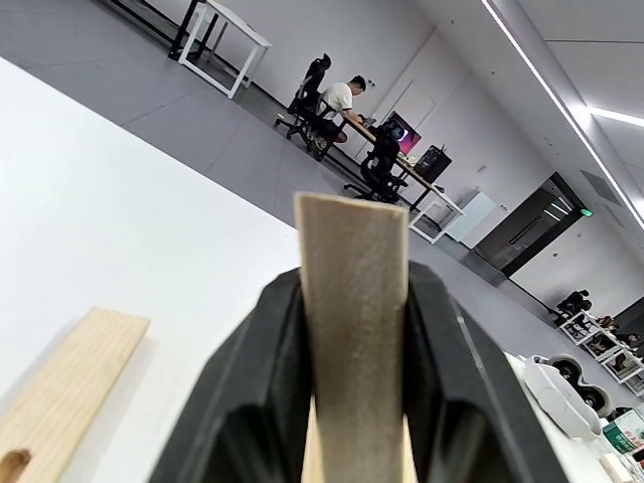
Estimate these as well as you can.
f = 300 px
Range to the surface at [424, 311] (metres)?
It's 0.065 meters away.
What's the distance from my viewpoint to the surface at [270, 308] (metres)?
That's 0.066 meters.
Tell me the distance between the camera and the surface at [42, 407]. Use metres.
Approximately 0.167 meters.
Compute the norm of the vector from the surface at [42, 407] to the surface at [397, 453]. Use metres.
Just about 0.203 meters.
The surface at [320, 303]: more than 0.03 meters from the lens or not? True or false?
True
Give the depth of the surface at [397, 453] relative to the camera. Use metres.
Somewhere near 0.079 meters.
